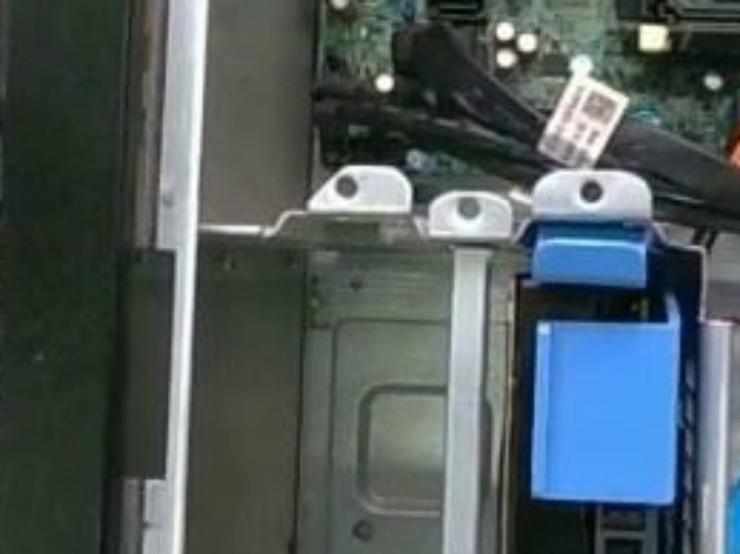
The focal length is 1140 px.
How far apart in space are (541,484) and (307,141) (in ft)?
0.52

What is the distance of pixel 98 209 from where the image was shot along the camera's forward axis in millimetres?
161

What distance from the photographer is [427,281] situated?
0.33 metres

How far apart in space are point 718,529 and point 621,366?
1.27 inches

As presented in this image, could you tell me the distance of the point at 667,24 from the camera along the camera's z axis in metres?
0.28

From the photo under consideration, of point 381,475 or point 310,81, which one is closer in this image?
point 310,81

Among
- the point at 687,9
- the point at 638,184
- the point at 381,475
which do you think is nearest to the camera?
the point at 638,184

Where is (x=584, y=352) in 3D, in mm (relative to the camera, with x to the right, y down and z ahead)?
(31, 11, 163)

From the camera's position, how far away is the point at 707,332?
0.17 m

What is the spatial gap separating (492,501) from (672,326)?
0.04 metres

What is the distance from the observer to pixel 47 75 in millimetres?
162

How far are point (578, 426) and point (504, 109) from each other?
0.10m

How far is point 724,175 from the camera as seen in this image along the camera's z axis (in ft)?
0.76

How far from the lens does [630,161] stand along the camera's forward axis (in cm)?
23.4

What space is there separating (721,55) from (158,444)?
191 mm

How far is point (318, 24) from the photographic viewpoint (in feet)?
1.03

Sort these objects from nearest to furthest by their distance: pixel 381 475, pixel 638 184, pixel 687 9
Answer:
1. pixel 638 184
2. pixel 687 9
3. pixel 381 475

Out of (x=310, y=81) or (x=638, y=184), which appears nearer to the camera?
(x=638, y=184)

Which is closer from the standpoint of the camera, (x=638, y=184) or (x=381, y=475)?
(x=638, y=184)

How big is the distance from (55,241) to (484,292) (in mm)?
60

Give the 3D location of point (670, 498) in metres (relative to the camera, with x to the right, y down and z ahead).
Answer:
(0.044, 0.032, 0.162)

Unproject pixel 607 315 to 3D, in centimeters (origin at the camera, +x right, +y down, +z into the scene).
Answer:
(3.6, 0.6, 16.8)

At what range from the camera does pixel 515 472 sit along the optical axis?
17.1cm
